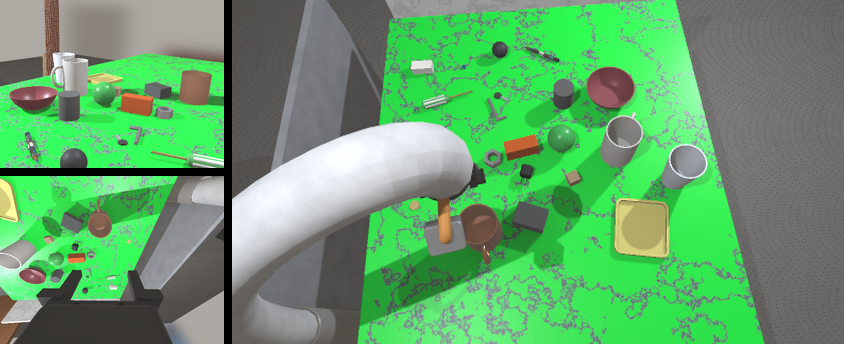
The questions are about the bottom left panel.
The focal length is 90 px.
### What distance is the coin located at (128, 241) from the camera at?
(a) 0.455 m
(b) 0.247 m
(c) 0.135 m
a

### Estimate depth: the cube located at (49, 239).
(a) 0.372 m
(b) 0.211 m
a

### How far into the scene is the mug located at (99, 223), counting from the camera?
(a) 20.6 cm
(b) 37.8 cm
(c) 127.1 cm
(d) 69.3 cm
b

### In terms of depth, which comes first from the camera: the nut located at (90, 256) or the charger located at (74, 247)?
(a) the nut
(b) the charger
b

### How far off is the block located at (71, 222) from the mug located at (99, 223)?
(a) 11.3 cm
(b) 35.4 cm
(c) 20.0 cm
a

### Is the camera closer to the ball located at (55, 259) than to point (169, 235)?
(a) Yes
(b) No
a

